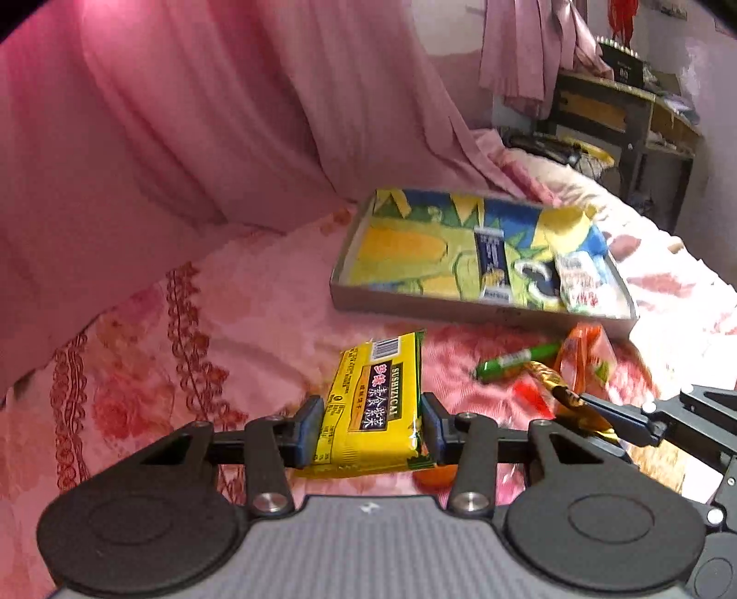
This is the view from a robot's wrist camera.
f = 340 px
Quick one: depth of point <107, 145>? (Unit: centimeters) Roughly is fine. Approx. 36 cm.
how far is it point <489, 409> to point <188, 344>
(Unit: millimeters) Approx. 305 mm.
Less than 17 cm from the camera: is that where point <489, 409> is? No.
